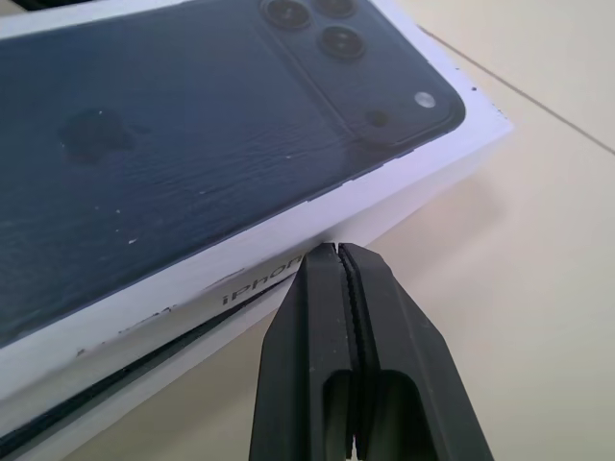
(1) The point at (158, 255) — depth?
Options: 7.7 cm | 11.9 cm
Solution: 7.7 cm
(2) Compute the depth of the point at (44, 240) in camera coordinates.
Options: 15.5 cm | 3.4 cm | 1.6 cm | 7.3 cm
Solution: 7.3 cm
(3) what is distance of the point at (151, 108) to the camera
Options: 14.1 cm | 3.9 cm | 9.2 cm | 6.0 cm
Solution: 9.2 cm
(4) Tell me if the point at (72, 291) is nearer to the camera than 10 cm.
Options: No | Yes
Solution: Yes
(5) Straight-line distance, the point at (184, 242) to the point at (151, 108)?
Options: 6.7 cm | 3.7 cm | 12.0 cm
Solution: 3.7 cm
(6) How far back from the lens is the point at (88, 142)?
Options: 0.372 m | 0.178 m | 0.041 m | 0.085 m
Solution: 0.085 m
